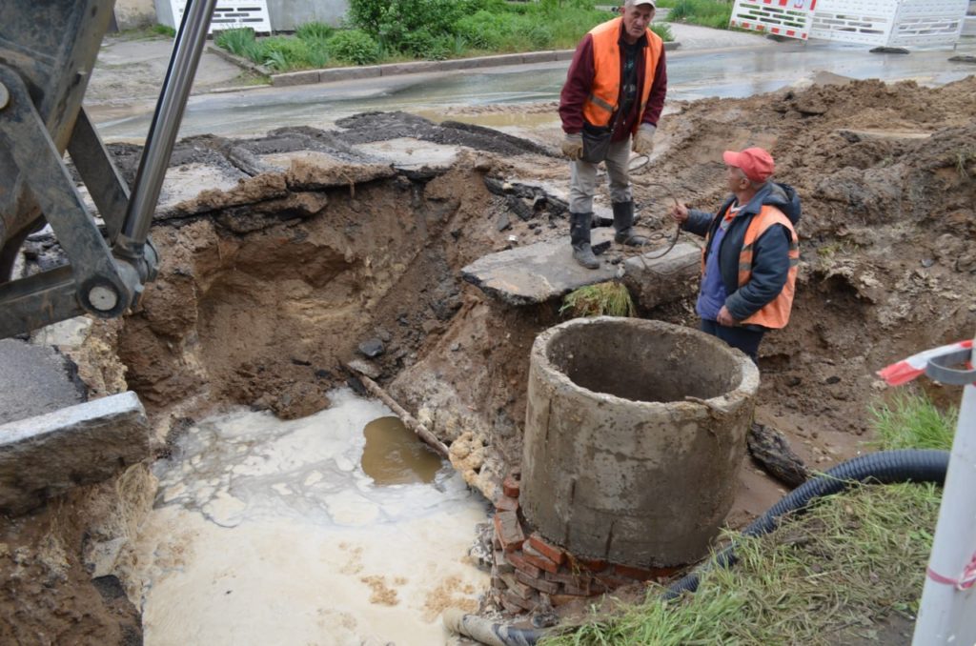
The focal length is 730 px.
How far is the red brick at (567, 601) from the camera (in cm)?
399.7
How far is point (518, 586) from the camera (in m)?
4.180
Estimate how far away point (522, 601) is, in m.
4.184
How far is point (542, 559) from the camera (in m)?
4.027
